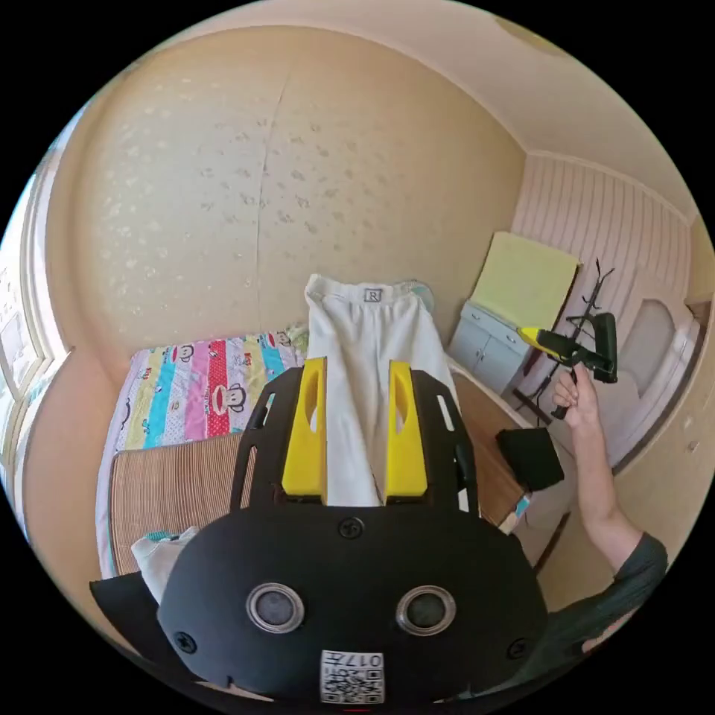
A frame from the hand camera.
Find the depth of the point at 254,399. 0.926 m.
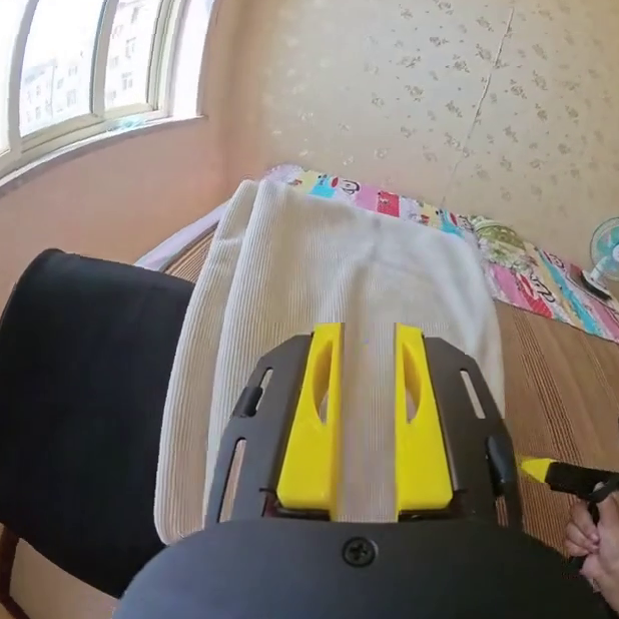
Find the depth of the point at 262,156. 1.731 m.
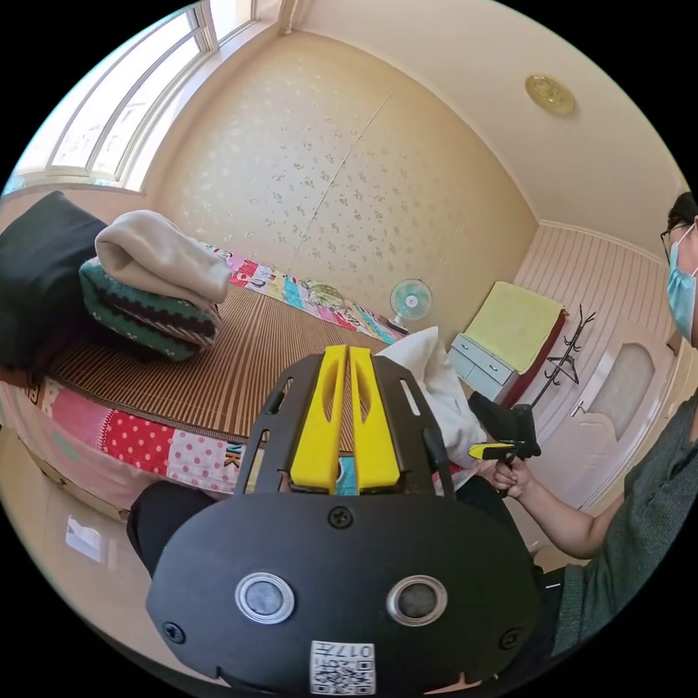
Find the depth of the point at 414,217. 1.766 m.
